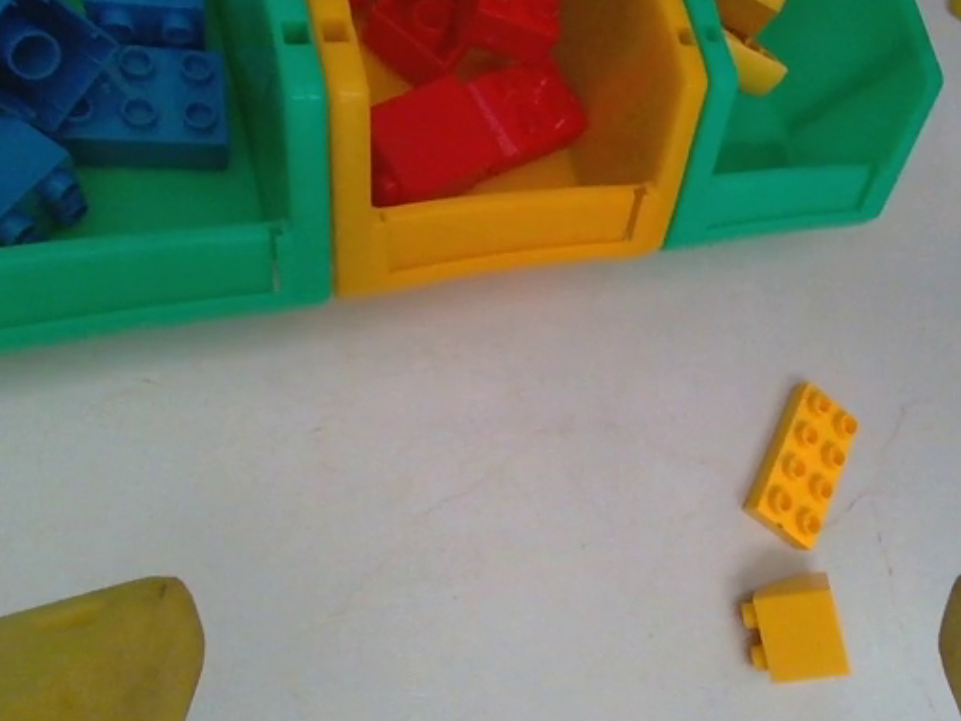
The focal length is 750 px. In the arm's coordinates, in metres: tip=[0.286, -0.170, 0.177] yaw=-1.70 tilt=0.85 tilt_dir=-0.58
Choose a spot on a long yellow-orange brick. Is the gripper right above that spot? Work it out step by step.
Long yellow-orange brick: pixel (803, 462)
Where the gripper would land: (342, 584)
Offset right in the picture ≈ 0.179 m
Offset up in the picture ≈ 0.044 m
Picture right, in the arm's axes = (cos(yaw), sin(yaw)) = (cos(-1.70), sin(-1.70)) = (-0.129, -0.992)
Picture up, in the arm's axes = (-sin(yaw), cos(yaw)) = (0.992, -0.129)
Move = offset right · picture right + offset up · picture up = 0.179 · (-0.129, -0.992) + 0.044 · (0.992, -0.129) = (0.021, -0.183) m
Target = tip + move = (0.286, -0.170) + (0.021, -0.183) = (0.307, -0.353) m
Distance to move = √(0.021² + (-0.183)²) = 0.184 m
Lined up (within 0.02 m)? 0.184 ≥ 0.02, so no
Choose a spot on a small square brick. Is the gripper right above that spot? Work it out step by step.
Small square brick: pixel (797, 627)
Where the gripper would land: (342, 584)
Offset right in the picture ≈ 0.164 m
Offset up in the picture ≈ -0.018 m
Picture right, in the arm's axes = (cos(yaw), sin(yaw)) = (cos(-1.70), sin(-1.70)) = (-0.129, -0.992)
Picture up, in the arm's axes = (-sin(yaw), cos(yaw)) = (0.992, -0.129)
Move = offset right · picture right + offset up · picture up = 0.164 · (-0.129, -0.992) + (-0.018) · (0.992, -0.129) = (-0.039, -0.160) m
Target = tip + move = (0.286, -0.170) + (-0.039, -0.160) = (0.247, -0.330) m
Distance to move = √((-0.039)² + (-0.160)²) = 0.165 m
Lined up (within 0.02 m)? 0.165 ≥ 0.02, so no
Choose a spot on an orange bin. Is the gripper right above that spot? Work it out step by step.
Orange bin: pixel (500, 235)
Where the gripper would land: (342, 584)
Offset right in the picture ≈ 0.035 m
Offset up in the picture ≈ 0.106 m
Picture right, in the arm's axes = (cos(yaw), sin(yaw)) = (cos(-1.70), sin(-1.70)) = (-0.129, -0.992)
Picture up, in the arm's axes = (-sin(yaw), cos(yaw)) = (0.992, -0.129)
Move = offset right · picture right + offset up · picture up = 0.035 · (-0.129, -0.992) + 0.106 · (0.992, -0.129) = (0.101, -0.048) m
Target = tip + move = (0.286, -0.170) + (0.101, -0.048) = (0.387, -0.218) m
Distance to move = √(0.101² + (-0.048)²) = 0.112 m
Lined up (within 0.02 m)? 0.112 ≥ 0.02, so no
